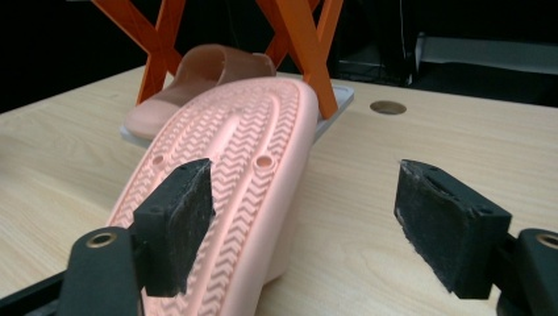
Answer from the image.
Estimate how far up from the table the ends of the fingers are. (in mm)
108

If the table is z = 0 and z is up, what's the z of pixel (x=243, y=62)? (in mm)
67

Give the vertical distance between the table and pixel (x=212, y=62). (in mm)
69

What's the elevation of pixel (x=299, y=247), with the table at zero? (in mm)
0

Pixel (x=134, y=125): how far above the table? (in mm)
32

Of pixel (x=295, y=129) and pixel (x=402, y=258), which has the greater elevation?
pixel (x=295, y=129)

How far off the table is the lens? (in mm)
177

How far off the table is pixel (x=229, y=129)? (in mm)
93

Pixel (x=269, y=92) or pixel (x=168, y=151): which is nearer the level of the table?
pixel (x=168, y=151)

